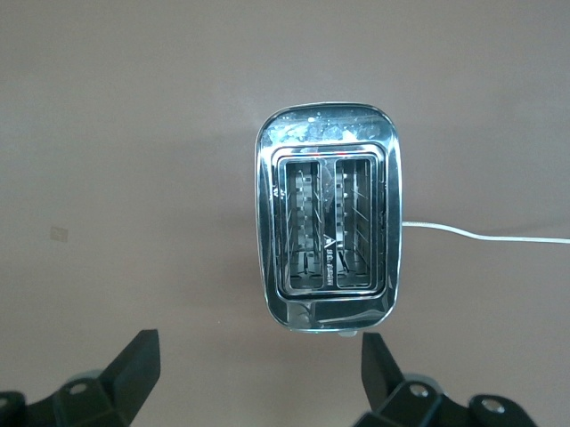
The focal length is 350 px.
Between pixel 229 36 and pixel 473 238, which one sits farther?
pixel 473 238

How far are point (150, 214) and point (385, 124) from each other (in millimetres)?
393

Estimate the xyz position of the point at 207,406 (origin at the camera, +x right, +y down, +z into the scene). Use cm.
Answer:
(-14.1, 34.0, 60.7)

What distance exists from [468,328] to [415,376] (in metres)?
0.119

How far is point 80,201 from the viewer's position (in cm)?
55.5

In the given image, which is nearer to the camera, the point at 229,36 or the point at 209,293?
the point at 229,36

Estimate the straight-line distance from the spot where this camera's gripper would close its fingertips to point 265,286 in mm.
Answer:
218

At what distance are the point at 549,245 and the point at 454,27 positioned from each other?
0.369m

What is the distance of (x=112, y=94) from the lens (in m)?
0.529

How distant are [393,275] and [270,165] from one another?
0.593 feet

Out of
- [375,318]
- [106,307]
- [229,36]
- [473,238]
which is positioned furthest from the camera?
[106,307]

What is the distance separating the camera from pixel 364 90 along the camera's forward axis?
51.7 cm

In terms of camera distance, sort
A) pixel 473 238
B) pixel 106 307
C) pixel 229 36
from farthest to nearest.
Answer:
1. pixel 106 307
2. pixel 473 238
3. pixel 229 36

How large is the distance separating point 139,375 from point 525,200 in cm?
59.5

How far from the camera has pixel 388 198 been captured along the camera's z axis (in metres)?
0.362

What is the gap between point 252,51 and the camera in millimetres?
513

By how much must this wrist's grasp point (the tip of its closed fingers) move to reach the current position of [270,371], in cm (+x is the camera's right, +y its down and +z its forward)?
(-1.9, 21.1, 42.9)

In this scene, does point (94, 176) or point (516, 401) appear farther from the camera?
point (516, 401)

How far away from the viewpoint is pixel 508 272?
0.552m

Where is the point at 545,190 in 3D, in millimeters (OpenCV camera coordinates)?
(401, -37, 530)

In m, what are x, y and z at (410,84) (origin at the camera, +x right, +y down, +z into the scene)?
(0.184, -0.195, 0.514)

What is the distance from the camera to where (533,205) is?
0.535m

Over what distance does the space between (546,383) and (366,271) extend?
455mm

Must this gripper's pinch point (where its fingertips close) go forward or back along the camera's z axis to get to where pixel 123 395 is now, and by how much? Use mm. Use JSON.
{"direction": "back", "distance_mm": 47}

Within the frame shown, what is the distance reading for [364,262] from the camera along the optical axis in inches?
15.38

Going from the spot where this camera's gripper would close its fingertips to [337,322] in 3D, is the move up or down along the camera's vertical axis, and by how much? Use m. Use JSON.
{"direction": "down", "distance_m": 0.060}

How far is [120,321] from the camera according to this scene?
0.586 meters
